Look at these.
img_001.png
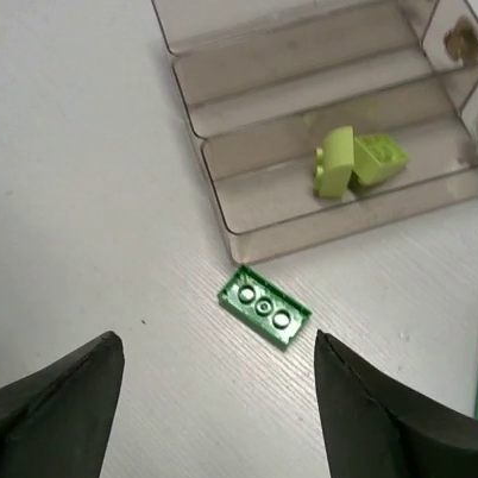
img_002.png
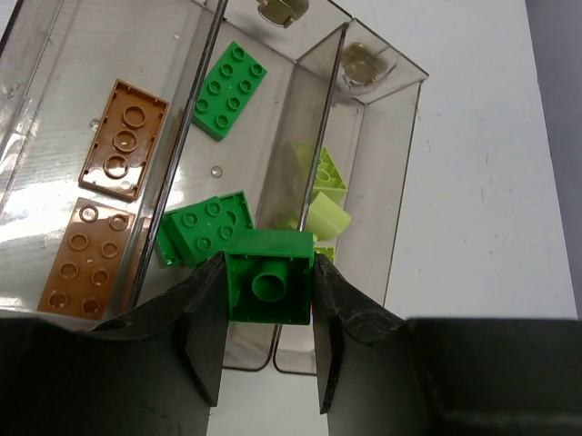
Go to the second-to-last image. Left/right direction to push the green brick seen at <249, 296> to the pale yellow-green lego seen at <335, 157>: right.
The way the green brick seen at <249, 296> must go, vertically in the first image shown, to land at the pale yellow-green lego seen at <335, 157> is up.
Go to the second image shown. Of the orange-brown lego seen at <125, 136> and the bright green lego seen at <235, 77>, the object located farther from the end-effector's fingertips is the bright green lego.
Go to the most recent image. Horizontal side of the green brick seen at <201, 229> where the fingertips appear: right
